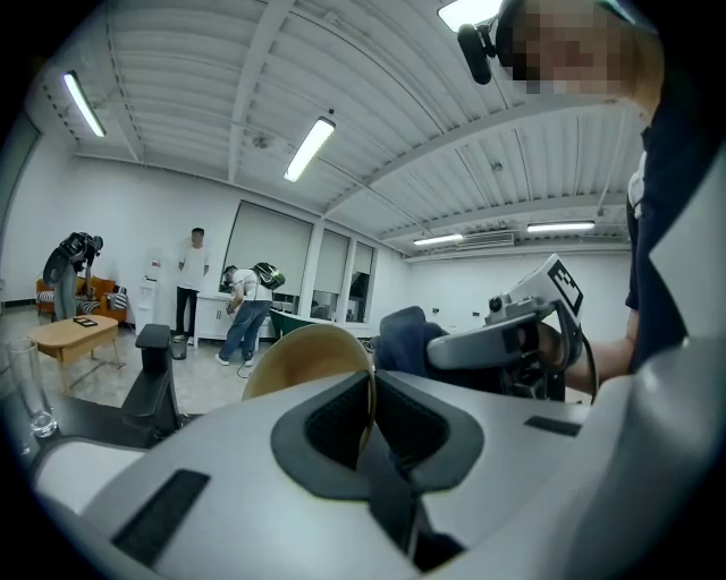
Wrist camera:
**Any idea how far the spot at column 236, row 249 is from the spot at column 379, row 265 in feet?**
approx. 11.3ft

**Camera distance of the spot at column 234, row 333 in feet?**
approx. 5.5ft

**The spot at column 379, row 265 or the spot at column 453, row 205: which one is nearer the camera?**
the spot at column 453, row 205

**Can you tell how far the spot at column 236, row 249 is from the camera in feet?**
approx. 8.7ft

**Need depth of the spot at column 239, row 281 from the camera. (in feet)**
approx. 5.9ft

